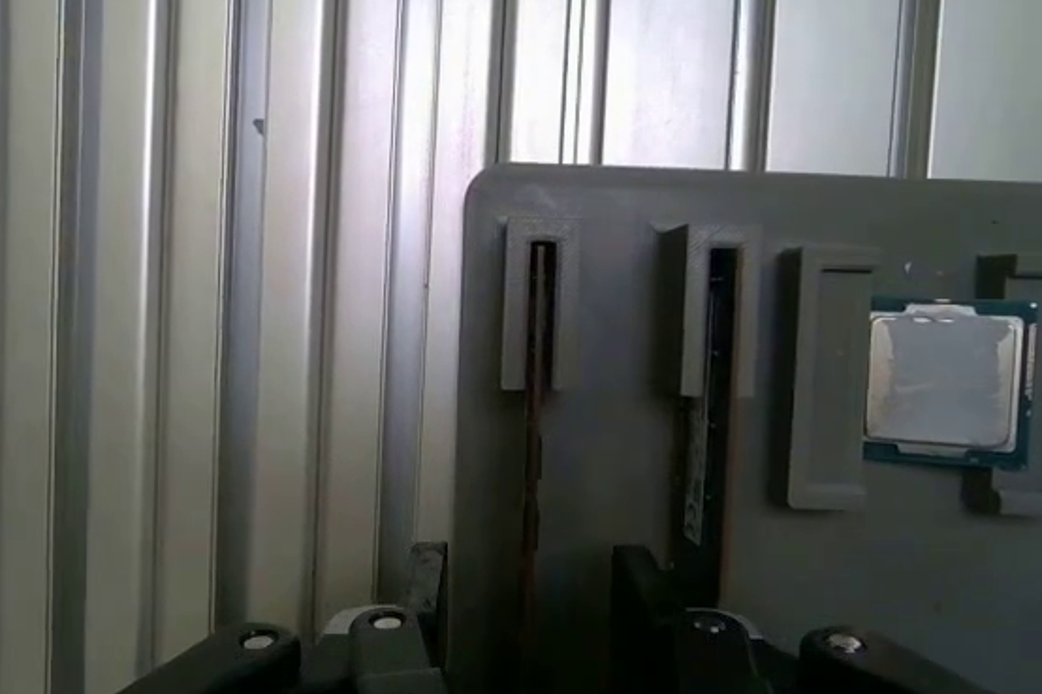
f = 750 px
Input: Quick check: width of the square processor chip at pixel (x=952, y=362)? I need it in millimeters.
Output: 33 millimeters
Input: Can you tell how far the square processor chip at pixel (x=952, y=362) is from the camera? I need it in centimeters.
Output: 16.1 centimeters
